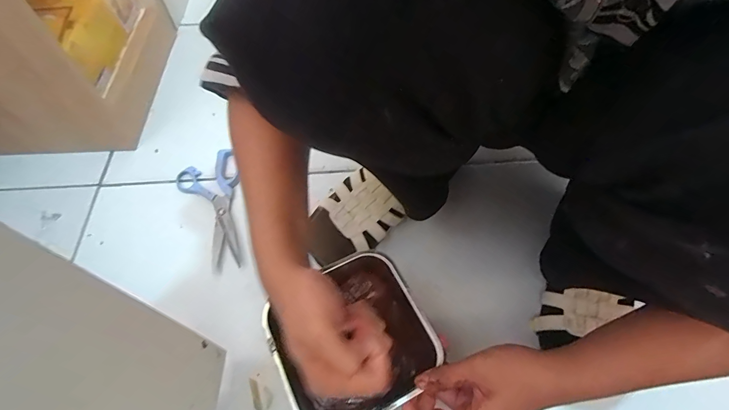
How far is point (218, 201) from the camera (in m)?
0.497
